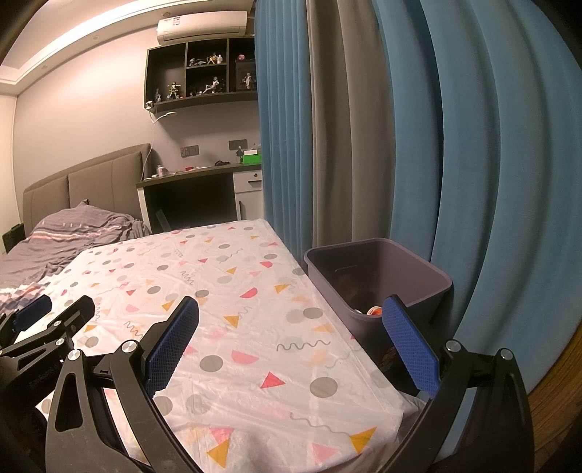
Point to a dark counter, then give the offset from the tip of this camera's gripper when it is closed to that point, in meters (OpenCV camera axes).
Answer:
[204,170], offset (-0.594, -0.501, 1.298)

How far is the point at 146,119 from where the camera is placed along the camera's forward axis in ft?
5.05

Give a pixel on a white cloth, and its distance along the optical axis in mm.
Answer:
(232, 291), 413 mm

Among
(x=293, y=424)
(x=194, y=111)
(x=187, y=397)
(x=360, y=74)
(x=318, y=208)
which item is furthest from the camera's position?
(x=194, y=111)

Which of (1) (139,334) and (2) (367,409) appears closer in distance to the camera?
(2) (367,409)

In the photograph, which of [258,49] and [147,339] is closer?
[147,339]

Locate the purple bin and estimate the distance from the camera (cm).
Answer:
(378,276), 53.9 cm

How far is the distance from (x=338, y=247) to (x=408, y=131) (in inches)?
11.69

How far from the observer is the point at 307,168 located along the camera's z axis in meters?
0.71

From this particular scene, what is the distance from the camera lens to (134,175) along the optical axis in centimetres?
146.9

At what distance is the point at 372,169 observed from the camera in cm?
50.0

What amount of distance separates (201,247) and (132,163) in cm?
151.0

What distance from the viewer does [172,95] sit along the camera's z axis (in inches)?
57.41

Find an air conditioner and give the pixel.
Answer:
(202, 26)

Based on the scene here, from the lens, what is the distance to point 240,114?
183.7 cm

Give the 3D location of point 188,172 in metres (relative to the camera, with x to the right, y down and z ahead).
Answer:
(-0.733, -0.476, 1.460)

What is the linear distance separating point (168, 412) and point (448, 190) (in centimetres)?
53.7

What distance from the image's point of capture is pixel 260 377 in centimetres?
23.7

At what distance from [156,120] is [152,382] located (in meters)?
2.17

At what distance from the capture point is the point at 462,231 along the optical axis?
304mm

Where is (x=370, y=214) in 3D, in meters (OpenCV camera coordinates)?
(0.205, -0.060, 0.546)
